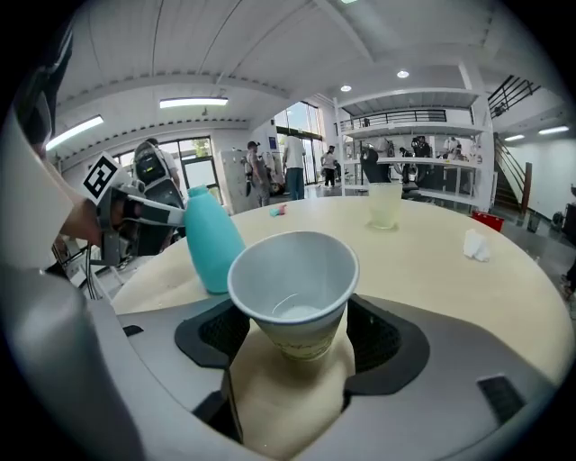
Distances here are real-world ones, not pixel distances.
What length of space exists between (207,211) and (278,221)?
0.30 metres

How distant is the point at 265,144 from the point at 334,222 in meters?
5.12

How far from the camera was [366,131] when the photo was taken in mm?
1475

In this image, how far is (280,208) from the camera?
0.50m

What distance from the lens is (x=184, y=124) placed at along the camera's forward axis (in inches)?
94.38

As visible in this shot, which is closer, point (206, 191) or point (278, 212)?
point (206, 191)

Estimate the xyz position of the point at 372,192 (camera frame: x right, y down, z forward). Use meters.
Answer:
(0.179, -0.086, 0.279)

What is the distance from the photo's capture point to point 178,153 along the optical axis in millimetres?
2782

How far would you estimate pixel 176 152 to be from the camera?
274.4 centimetres

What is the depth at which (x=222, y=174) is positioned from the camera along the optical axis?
328.3 centimetres

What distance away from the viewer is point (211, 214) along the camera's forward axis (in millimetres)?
147

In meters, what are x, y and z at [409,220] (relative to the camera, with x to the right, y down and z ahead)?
(0.321, -0.027, 0.307)

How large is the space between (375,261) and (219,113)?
4449 mm

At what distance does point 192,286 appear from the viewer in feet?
0.60

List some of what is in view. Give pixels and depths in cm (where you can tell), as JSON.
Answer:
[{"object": "teal narrow-necked bottle", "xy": [209, 244], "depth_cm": 14.6}, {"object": "white paper cup", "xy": [296, 289]}, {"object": "translucent yellowish cup", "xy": [386, 206], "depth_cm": 26.4}, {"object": "crumpled white tissue", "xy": [474, 246]}]

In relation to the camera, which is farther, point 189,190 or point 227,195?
point 227,195

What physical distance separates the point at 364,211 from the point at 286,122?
6.22 metres

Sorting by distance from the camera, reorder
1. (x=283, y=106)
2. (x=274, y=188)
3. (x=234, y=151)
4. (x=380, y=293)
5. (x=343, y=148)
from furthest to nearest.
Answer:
(x=274, y=188)
(x=234, y=151)
(x=283, y=106)
(x=343, y=148)
(x=380, y=293)
